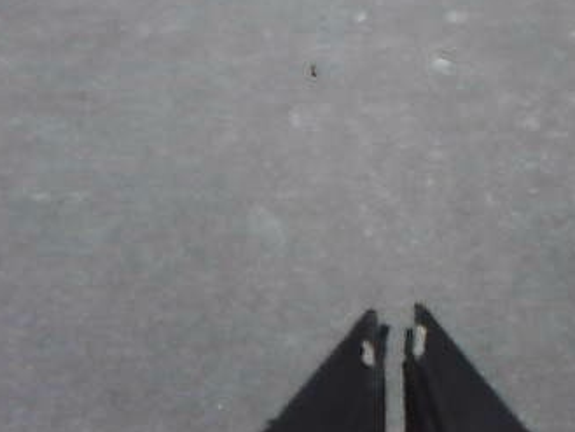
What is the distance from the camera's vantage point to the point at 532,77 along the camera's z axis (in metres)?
0.452

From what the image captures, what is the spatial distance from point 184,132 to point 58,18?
0.181m

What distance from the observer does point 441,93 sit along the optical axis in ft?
1.439

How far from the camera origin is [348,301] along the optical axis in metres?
0.307

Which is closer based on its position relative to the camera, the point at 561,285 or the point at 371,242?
the point at 561,285

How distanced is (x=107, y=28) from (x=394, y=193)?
0.253 meters

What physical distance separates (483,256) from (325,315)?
73 mm

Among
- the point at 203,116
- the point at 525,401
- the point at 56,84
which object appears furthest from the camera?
the point at 56,84

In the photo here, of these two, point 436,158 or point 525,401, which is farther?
point 436,158

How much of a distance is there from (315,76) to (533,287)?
0.204 metres

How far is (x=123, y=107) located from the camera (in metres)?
0.435

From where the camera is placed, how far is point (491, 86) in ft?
1.453

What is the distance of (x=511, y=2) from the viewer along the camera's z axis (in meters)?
0.549

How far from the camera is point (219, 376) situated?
0.923 ft

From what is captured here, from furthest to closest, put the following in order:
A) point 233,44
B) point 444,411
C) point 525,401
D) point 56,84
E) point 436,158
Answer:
point 233,44, point 56,84, point 436,158, point 525,401, point 444,411

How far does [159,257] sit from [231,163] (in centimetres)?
7.3

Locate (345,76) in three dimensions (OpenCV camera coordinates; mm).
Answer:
(33, -81, 458)

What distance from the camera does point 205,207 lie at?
14.18 inches

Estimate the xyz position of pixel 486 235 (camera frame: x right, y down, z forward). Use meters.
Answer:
(0.085, 0.009, 0.335)

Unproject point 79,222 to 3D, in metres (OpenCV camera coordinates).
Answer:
(-0.087, 0.002, 0.354)

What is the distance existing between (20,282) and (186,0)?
0.297 metres

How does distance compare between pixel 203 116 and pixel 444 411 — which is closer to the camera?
pixel 444 411

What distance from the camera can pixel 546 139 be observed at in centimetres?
39.6
